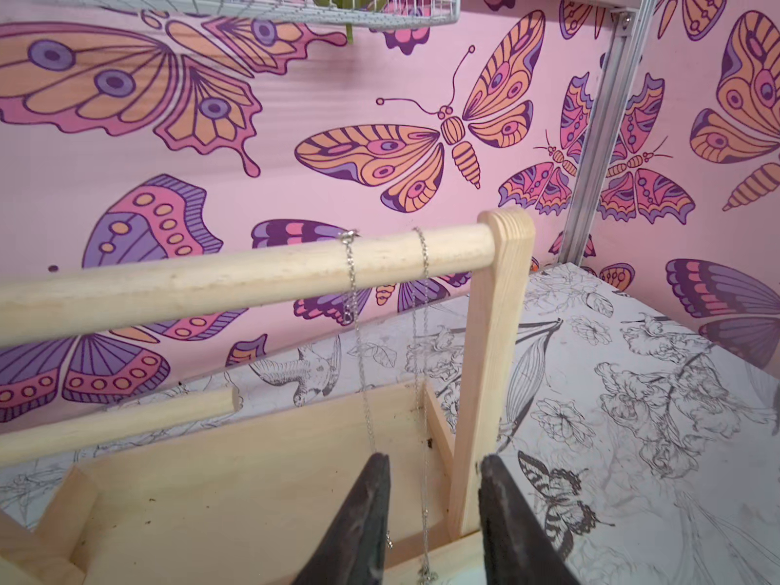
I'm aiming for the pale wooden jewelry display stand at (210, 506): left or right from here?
The pale wooden jewelry display stand? left.

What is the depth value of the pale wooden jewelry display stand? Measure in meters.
Around 0.271 m.

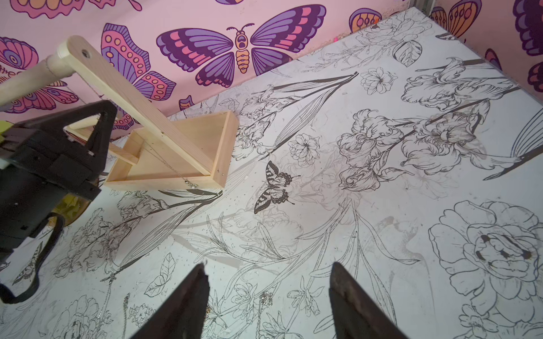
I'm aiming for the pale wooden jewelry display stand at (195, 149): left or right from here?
The pale wooden jewelry display stand? left.

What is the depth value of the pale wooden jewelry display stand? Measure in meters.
Around 0.306 m.

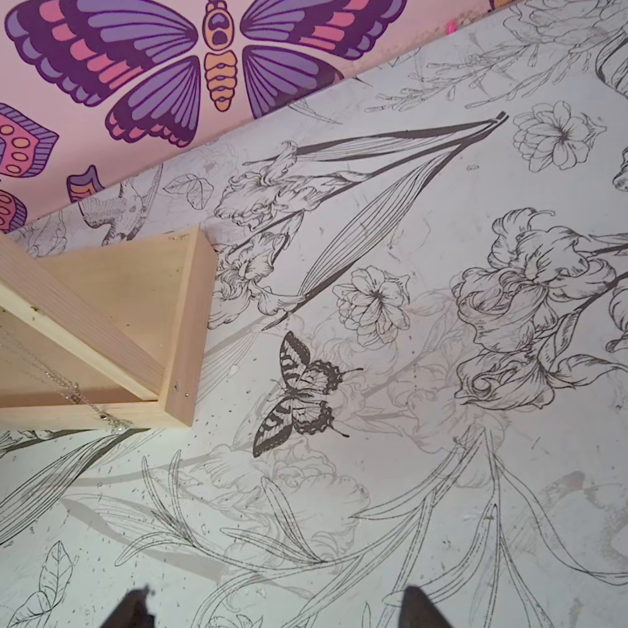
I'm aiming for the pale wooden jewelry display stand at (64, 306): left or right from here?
The pale wooden jewelry display stand? left.

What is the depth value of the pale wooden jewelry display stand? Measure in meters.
Around 0.230 m.

